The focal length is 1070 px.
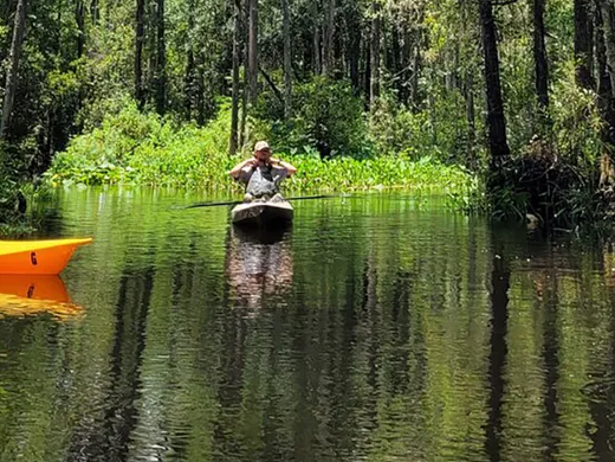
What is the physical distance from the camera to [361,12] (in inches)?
1924

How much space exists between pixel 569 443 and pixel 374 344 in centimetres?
284

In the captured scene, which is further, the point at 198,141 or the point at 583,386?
the point at 198,141

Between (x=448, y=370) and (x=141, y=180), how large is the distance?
31.2 metres

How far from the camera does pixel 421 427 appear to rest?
217 inches

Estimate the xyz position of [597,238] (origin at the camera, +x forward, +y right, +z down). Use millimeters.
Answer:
(15781, 4328, 111)

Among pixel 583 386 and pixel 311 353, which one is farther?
pixel 311 353

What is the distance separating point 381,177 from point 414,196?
16.0 ft

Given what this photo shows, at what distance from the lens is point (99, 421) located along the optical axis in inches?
224

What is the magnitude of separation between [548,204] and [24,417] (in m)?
14.5

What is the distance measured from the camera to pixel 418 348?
25.1 ft

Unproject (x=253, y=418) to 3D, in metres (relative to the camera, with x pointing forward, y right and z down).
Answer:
(5.71, -0.28, 0.99)

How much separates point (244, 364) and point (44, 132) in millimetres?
39897

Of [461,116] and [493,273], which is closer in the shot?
[493,273]

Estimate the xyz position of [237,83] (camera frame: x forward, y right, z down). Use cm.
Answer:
(3687, -236, -498)

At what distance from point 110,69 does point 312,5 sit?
1327 centimetres

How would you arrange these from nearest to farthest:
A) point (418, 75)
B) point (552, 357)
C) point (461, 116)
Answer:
point (552, 357) → point (461, 116) → point (418, 75)

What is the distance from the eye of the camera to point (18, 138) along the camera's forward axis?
4231cm

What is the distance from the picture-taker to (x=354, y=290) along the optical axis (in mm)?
10637

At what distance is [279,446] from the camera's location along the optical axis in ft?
17.0

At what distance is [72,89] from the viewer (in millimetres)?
46881

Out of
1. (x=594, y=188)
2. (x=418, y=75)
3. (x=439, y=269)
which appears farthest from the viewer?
(x=418, y=75)

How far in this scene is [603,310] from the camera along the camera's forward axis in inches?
362
